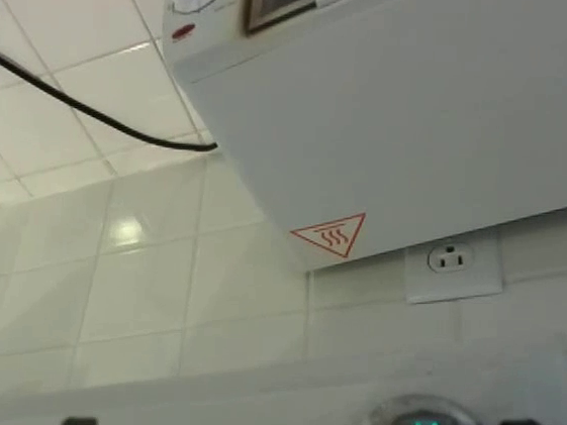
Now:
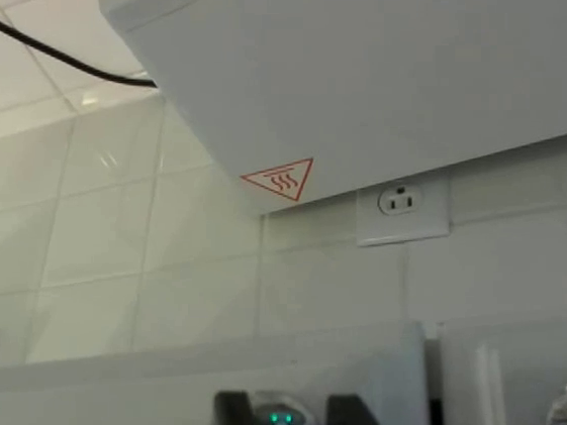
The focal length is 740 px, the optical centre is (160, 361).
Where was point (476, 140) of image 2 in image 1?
[531, 198]
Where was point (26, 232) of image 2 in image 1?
[65, 288]
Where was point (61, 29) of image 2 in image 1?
[107, 93]
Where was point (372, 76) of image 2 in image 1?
[430, 131]
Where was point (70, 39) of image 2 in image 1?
[115, 103]
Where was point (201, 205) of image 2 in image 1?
[244, 263]
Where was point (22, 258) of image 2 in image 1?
[60, 314]
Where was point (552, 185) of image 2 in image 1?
out of view
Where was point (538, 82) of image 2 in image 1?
out of view
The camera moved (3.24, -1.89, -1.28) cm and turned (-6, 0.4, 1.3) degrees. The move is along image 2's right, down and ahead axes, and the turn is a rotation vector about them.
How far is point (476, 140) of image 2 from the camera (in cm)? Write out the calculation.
Same point in image 1: (531, 198)
Lens distortion: small
With the camera's turn undone = (531, 198) rotated by (6, -0.4, -1.3) degrees = (531, 107)
Parallax in x = 531 - 476 = 55 px
Pixels from centre = 531 - 160 = 371 px
Depth = (focal length × move right - pixels from centre × move ahead) / parallax = (740 × 3.24 - 371 × (-1.28)) / 55 = (2397.6 - (-474.88)) / 55 = 2872.48 / 55 = 52.2 cm
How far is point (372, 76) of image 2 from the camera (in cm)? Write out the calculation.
Same point in image 1: (430, 131)
Lens distortion: small
With the camera's turn undone = (430, 131) rotated by (6, -0.4, -1.3) degrees = (428, 37)
Parallax in x = 428 - 372 = 56 px
Pixels from centre = 428 - 160 = 268 px
Depth = (focal length × move right - pixels from centre × move ahead) / parallax = (740 × 3.24 - 268 × (-1.28)) / 56 = (2397.6 - (-343.04)) / 56 = 2740.64 / 56 = 48.9 cm
